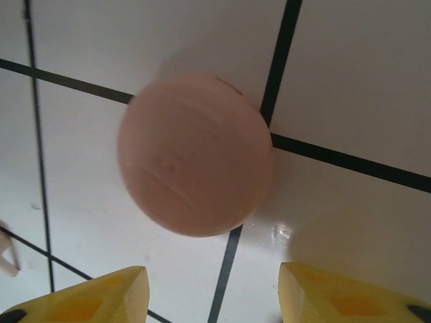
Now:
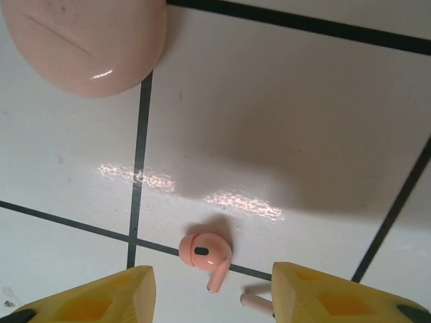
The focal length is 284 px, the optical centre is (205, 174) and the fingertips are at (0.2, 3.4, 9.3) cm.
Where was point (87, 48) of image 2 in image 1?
[189, 203]
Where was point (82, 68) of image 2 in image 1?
[181, 216]
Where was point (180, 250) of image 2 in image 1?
out of view
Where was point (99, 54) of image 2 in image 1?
[199, 210]
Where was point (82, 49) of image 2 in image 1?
[184, 202]
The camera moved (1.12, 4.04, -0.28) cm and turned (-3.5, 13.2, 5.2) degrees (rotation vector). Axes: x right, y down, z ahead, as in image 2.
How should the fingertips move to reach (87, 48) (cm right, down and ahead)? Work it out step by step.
Same point in image 1: (189, 203)
Lens distortion: small
With the camera's turn undone = (189, 203) rotated by (3.5, -13.2, -5.2) degrees = (124, 191)
Disparity in y = 191 − 48 = 143 px
Pixels from centre = 191 − 174 = 17 px
Depth = (focal length × move down − pixels from centre × move ahead) ÷ disparity = (284 × 4.04 − 17 × (-0.28)) ÷ 143 = (1147.36 − (-4.76)) ÷ 143 = 1152.12 ÷ 143 = 8.1 cm
Right of the camera = (x − centre x) × depth ÷ focal length = (87 − 205) × 8.1 ÷ 284 = -3.4 cm
Down from the camera = (y − centre y) × depth ÷ focal length = (48 − 174) × 8.1 ÷ 284 = -3.6 cm
Offset = (right, down, depth) − fingertips = (-3.4, -3.6, 8.1) − (0.2, 3.4, 9.3) = (-3.6, -7.0, -1.2) cm
Between the fingers? no
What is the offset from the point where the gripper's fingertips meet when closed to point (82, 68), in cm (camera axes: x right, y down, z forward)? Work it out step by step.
Same point in image 1: (181, 216)
Lens distortion: small
With the camera's turn undone = (181, 216) rotated by (3.5, -13.2, -5.2) degrees = (116, 205)
Disparity in y = 205 − 68 = 137 px
Pixels from centre = 205 − 174 = 31 px
Depth = (focal length × move down − pixels from centre × move ahead) ÷ disparity = (284 × 4.04 − 31 × (-0.28)) ÷ 137 = (1147.36 − (-8.68)) ÷ 137 = 1156.04 ÷ 137 = 8.4 cm
Right of the camera = (x − centre x) × depth ÷ focal length = (82 − 205) × 8.4 ÷ 284 = -3.6 cm
Down from the camera = (y − centre y) × depth ÷ focal length = (68 − 174) × 8.4 ÷ 284 = -3.1 cm
Offset = (right, down, depth) − fingertips = (-3.6, -3.1, 8.4) − (0.2, 3.4, 9.3) = (-3.8, -6.5, -0.9) cm
Between the fingers? no
